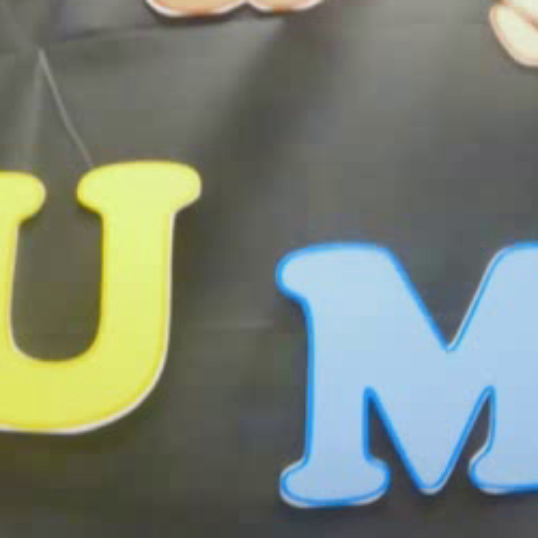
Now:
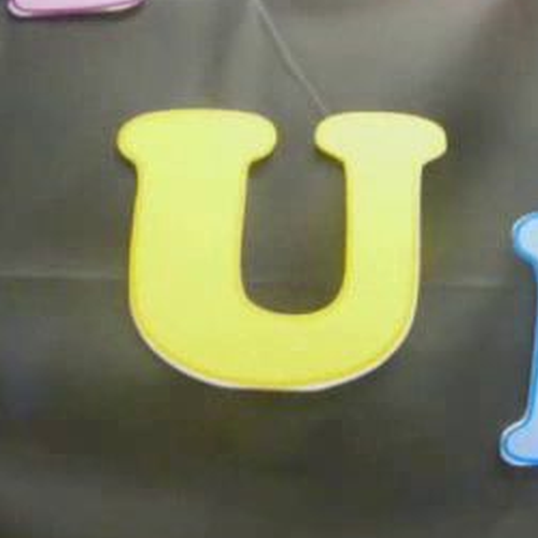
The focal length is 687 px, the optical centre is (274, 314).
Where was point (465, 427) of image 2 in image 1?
[245, 467]
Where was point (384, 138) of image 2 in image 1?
[139, 188]
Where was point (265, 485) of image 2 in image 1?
[48, 522]
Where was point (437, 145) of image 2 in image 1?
[193, 190]
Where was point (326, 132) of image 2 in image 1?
[87, 186]
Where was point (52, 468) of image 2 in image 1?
out of view
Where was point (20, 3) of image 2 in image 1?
out of view
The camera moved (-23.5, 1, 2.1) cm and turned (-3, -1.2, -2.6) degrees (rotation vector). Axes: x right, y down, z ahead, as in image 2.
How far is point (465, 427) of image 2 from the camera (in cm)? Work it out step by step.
In image 1: (245, 467)
Lens distortion: too large to triangulate
Estimated depth ~ 69.6 cm
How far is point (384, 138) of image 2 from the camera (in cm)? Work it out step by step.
In image 1: (139, 188)
Lens distortion: too large to triangulate
Estimated depth ~ 71.7 cm
